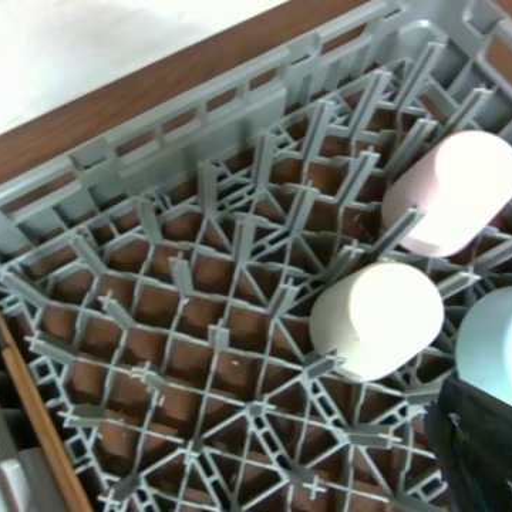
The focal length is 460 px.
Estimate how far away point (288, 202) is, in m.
0.410
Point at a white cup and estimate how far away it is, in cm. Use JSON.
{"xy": [376, 319], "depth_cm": 27.6}
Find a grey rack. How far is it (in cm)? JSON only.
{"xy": [154, 251], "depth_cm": 40.0}
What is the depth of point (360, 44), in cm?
40.6
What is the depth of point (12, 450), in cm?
29.8
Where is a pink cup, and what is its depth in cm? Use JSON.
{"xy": [461, 184], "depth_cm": 30.7}
